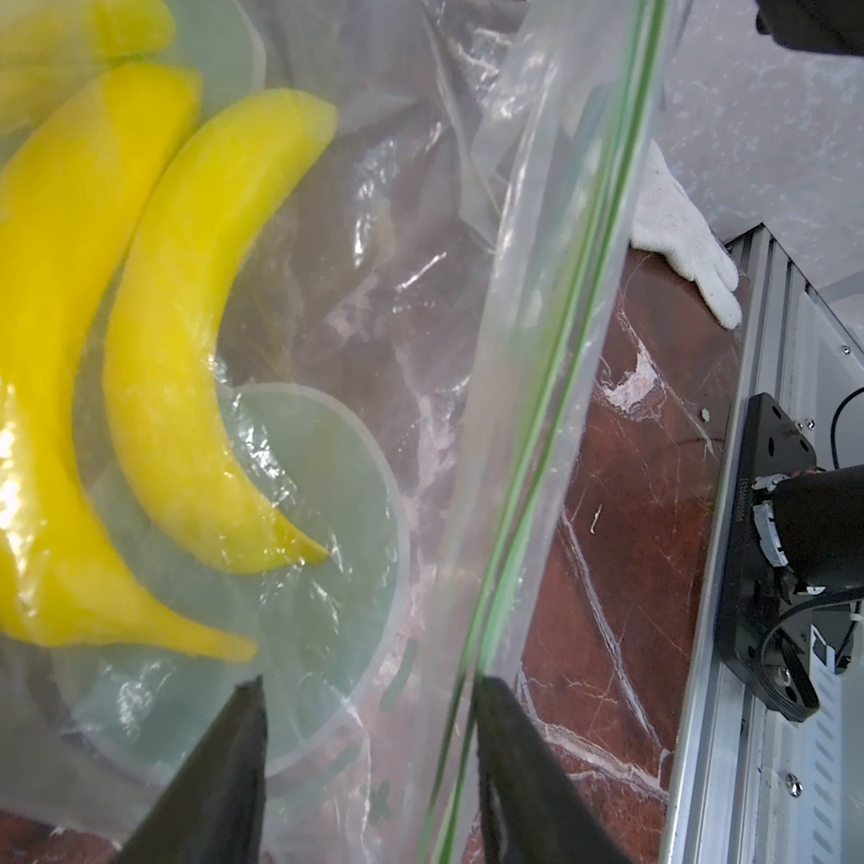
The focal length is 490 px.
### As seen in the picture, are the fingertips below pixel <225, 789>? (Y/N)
N.

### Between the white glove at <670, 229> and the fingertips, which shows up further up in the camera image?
In the camera image, the white glove at <670, 229> appears further up.

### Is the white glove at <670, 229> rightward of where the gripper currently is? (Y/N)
Y

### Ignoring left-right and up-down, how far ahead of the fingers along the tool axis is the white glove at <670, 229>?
314 millimetres or so.

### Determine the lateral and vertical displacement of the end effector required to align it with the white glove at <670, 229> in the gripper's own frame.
Go 217 millimetres to the right and 50 millimetres up.

